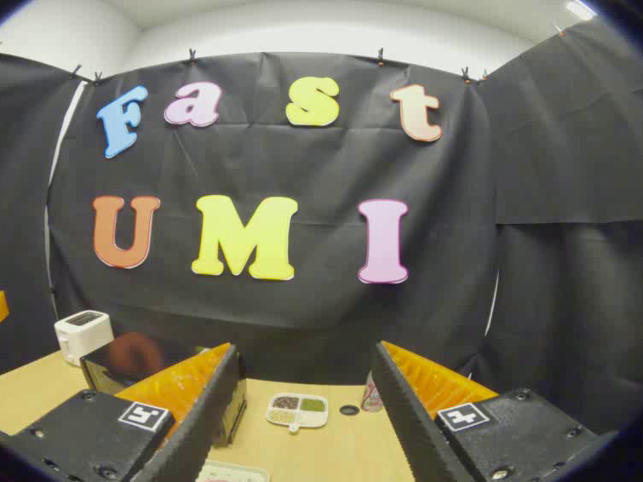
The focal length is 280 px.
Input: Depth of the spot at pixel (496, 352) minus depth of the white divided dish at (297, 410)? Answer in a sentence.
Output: Taking the white divided dish at (297, 410) as the reference, the spot at pixel (496, 352) is farther away by 125 mm.
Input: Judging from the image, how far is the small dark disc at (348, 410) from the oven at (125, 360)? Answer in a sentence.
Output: distance from the small dark disc at (348, 410) to the oven at (125, 360) is roughly 588 mm
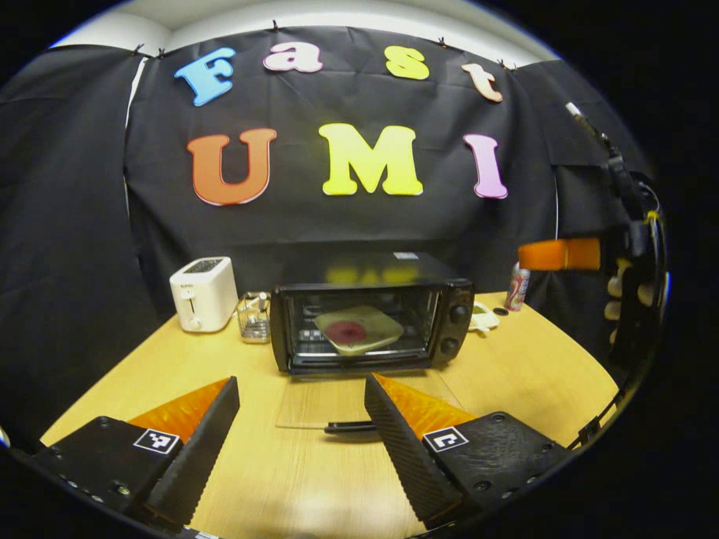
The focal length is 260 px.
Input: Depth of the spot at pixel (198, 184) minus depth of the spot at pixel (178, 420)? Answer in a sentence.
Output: Taking the spot at pixel (178, 420) as the reference, the spot at pixel (198, 184) is farther away by 561 mm.
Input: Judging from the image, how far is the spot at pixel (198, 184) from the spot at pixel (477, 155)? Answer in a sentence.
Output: distance from the spot at pixel (198, 184) to the spot at pixel (477, 155) is roughly 958 mm
